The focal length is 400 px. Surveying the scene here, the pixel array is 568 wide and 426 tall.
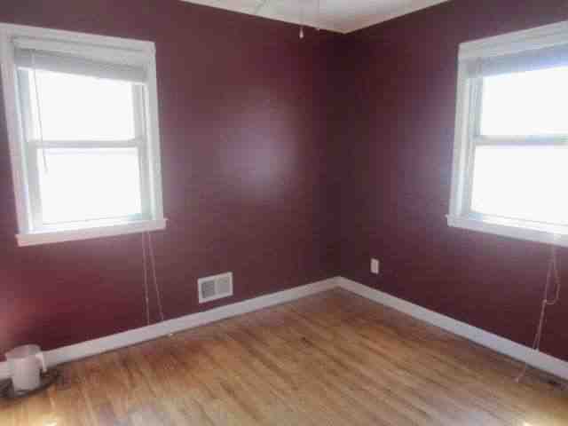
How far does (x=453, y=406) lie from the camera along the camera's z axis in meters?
2.25

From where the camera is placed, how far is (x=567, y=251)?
2.44 metres

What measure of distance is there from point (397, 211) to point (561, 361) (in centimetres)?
155

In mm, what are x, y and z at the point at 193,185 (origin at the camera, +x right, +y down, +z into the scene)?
(-700, -210, 3113)

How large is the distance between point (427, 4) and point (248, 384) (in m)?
2.97

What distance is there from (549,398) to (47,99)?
11.6 ft

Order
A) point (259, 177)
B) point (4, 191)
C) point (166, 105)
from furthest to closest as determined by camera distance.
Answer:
point (259, 177)
point (166, 105)
point (4, 191)

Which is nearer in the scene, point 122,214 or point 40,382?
point 40,382

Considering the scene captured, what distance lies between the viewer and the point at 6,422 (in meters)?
2.16

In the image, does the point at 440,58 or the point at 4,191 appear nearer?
the point at 4,191

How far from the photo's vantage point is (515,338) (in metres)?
2.73

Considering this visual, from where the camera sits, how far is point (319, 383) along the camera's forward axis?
2492 mm

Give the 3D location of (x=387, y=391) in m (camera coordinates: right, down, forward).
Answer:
(0.62, 1.07, 2.40)

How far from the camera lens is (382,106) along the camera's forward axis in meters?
3.50

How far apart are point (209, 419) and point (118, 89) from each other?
220 centimetres

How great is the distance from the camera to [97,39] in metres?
2.56

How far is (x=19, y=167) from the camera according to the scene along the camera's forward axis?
243 cm

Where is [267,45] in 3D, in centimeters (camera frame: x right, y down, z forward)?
(-14, -139, 332)

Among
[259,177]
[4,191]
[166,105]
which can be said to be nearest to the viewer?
[4,191]

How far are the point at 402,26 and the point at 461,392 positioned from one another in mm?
2716

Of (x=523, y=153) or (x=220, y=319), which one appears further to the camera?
(x=220, y=319)

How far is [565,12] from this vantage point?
2311 millimetres

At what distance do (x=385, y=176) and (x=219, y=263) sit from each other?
1631mm
